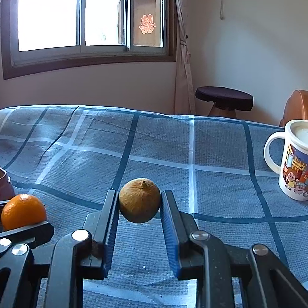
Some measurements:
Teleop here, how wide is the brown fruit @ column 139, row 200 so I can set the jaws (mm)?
around 24 millimeters

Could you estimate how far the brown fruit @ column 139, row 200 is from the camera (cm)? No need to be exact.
around 11 centimeters

